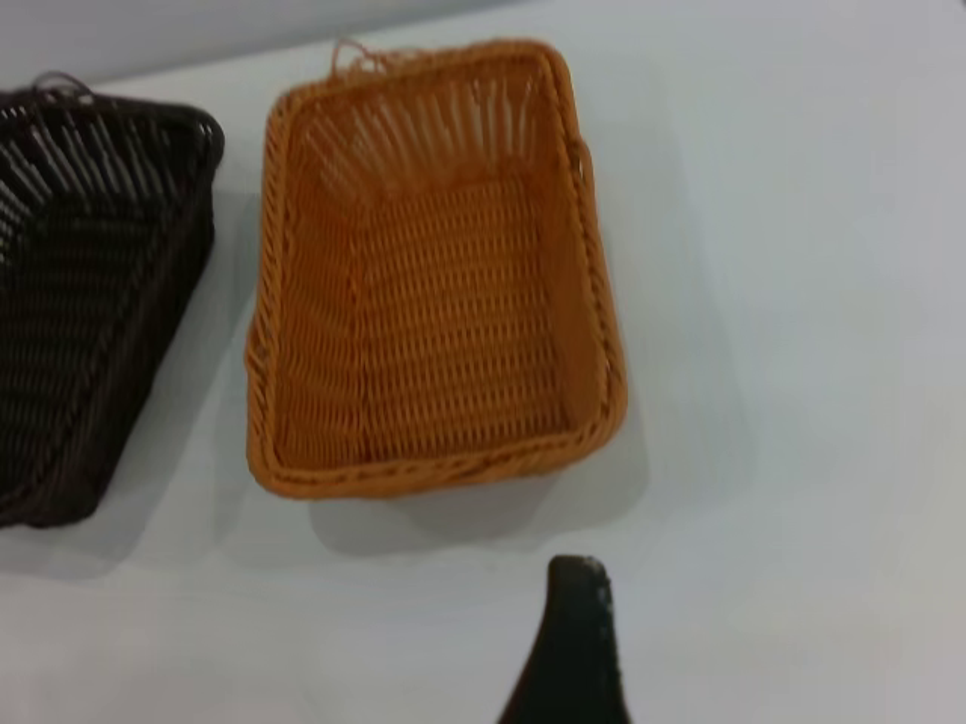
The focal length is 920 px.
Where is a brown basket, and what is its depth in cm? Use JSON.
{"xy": [430, 288], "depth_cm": 58.8}
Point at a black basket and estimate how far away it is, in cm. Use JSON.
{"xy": [91, 288], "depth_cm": 64.4}
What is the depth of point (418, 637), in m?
0.484
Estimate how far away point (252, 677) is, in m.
0.490
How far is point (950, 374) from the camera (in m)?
0.503
